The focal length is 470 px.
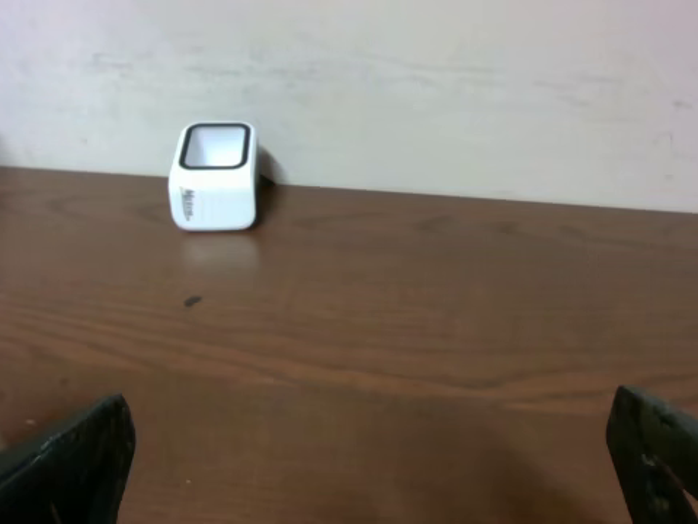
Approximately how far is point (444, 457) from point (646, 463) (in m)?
0.207

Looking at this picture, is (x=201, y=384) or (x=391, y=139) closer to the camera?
(x=201, y=384)

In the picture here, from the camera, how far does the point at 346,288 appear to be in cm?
42.1

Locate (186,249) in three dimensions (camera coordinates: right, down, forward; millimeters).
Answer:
(-162, -12, 478)

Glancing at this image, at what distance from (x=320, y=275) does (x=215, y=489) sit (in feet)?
0.709

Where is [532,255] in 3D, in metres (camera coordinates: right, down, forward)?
(0.186, -0.007, 0.471)

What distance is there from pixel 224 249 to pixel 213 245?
0.015m

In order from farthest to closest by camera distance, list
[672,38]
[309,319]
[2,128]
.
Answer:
1. [2,128]
2. [672,38]
3. [309,319]

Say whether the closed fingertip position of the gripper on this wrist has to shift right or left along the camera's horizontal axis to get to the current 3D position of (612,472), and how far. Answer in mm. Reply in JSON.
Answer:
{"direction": "right", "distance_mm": 149}

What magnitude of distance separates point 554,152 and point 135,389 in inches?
19.65

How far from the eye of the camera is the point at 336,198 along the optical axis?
586mm

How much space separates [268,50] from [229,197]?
0.613 feet

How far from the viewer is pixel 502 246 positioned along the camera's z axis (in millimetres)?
486

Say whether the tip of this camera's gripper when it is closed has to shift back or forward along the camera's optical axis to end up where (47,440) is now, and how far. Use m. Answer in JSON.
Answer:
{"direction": "back", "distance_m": 0.020}

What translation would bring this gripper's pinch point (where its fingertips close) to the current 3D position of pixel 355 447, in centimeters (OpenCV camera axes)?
(0.2, 7.5, 18.5)

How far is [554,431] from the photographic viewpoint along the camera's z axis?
0.288 meters

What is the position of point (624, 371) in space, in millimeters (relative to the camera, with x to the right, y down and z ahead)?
(199, 79, 332)

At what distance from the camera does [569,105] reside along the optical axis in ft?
1.711

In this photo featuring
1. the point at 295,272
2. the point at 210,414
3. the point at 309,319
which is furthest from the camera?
the point at 295,272

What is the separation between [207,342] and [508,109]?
16.20 inches

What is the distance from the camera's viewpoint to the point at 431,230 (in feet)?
1.693

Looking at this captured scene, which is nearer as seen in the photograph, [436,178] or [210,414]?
[210,414]

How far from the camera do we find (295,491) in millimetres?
256

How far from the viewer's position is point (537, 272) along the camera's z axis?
44.4 cm

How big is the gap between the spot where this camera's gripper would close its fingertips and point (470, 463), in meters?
0.205

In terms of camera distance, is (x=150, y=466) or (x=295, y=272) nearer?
(x=150, y=466)

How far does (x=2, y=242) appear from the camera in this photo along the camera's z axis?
487 mm
